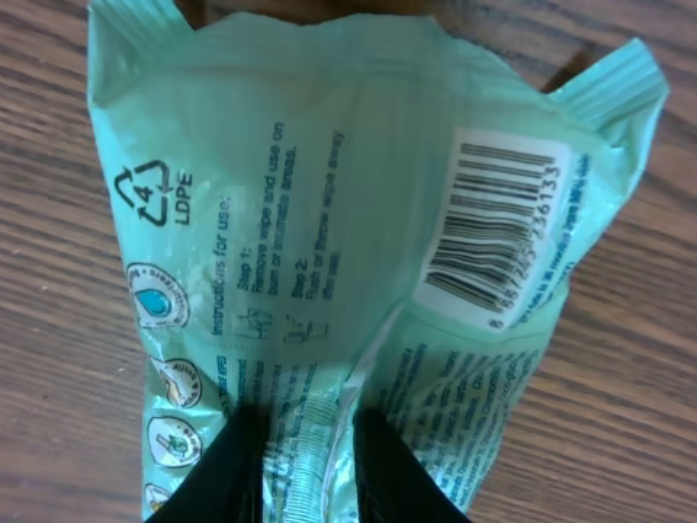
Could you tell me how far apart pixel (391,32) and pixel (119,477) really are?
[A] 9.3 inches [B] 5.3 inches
B
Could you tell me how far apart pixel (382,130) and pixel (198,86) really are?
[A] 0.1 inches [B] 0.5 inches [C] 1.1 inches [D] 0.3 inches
C
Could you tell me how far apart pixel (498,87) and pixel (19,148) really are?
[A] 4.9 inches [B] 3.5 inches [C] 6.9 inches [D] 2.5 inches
B
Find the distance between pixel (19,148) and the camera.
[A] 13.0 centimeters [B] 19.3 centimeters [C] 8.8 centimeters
C
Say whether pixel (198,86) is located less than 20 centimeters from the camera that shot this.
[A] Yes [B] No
A
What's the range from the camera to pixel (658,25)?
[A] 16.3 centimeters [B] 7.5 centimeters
B
